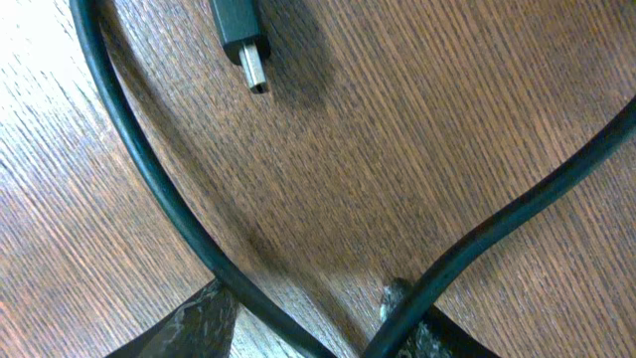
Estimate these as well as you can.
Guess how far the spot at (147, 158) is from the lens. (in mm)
87 mm or so.
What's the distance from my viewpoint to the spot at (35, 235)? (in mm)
About 95 mm.
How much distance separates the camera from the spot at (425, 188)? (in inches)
Somewhere near 3.8 in.
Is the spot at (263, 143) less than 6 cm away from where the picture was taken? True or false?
False
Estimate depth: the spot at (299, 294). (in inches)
3.9 in or so.
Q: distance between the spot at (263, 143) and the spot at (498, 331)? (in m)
Close to 0.095 m.
